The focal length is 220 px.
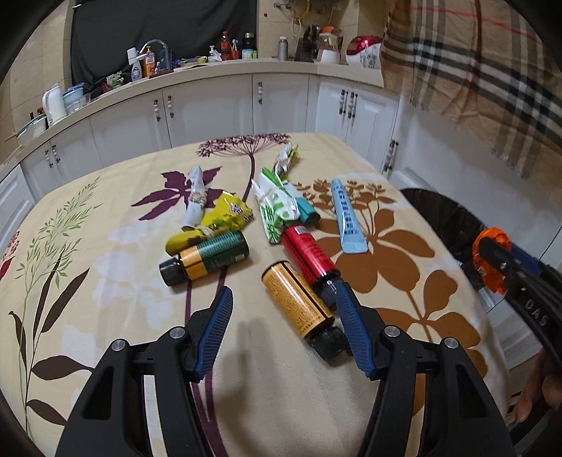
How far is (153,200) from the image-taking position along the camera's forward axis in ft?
0.759

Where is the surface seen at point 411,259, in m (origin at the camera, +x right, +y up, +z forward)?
(0.118, -0.021, 0.174)

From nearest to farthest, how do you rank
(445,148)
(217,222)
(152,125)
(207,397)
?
(207,397) → (217,222) → (445,148) → (152,125)

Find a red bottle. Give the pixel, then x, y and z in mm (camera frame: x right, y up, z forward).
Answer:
(309, 253), at (18, -12, 152)

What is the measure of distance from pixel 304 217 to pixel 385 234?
8.4 centimetres

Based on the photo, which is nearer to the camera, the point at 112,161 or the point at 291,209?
the point at 291,209

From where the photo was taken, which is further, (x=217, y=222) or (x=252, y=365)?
(x=217, y=222)

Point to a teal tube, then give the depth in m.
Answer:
(306,211), 0.189 m

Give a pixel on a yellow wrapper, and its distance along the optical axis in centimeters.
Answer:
(225, 214), 18.8 centimeters

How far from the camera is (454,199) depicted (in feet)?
1.424

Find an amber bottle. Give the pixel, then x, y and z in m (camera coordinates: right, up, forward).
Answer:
(299,306), at (0.009, -0.042, 0.123)

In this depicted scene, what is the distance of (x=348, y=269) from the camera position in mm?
166

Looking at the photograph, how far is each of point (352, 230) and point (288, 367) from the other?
0.128m

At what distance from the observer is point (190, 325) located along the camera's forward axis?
8.0 centimetres

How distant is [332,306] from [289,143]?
0.986ft

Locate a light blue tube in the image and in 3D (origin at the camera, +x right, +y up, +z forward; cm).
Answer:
(348, 216), at (6.0, 1.8, 19.6)

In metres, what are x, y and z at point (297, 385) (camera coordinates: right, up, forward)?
(0.008, -0.088, 0.106)

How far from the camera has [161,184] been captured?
25.9 centimetres

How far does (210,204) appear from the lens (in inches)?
8.80

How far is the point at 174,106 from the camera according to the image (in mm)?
794

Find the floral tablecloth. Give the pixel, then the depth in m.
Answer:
(105, 267), 0.156 m

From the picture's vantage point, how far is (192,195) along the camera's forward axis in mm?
210

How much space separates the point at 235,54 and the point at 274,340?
171.3 centimetres
